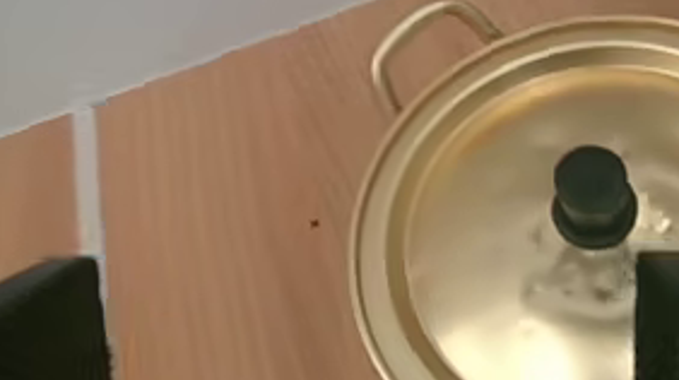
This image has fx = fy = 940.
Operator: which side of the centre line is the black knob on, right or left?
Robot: right
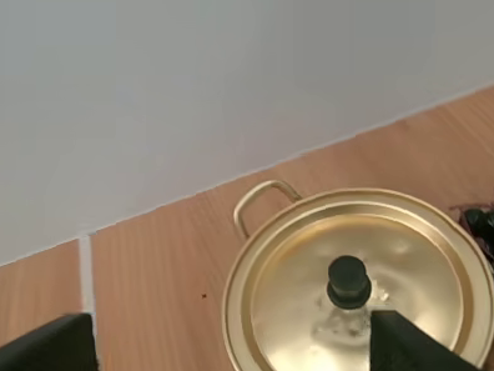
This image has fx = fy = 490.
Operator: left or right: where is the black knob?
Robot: right
